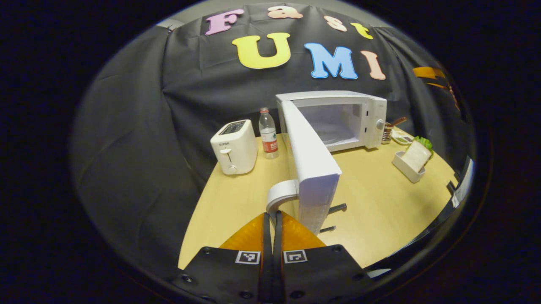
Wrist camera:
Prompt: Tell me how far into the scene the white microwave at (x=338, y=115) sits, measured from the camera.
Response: 24.8 inches

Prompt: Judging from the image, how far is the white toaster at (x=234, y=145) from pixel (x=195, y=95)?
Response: 19.8 inches

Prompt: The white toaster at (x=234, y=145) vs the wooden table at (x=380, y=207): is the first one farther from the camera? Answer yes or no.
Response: yes

